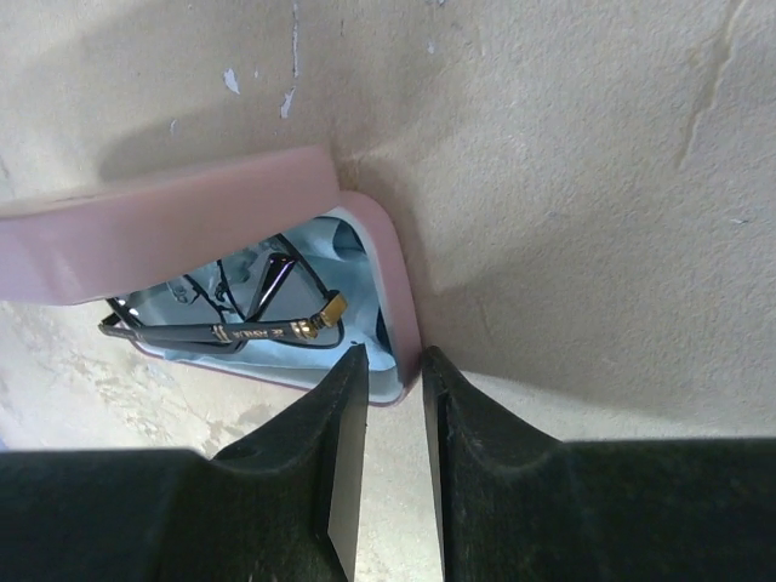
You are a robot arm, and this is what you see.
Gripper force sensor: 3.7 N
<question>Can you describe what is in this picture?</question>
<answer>Two black gripper fingers are at the edge of an open pink case with a light blue inside, which holds a pair of dark-framed glasses and sits on a worn beige surface.</answer>
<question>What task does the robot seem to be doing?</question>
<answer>Handling a glasses case</answer>
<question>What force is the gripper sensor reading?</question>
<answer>The gripper force sensor reads 3.7 N.</answer>
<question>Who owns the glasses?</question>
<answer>Can't tell from the photo</answer>
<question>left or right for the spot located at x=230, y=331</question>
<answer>left</answer>
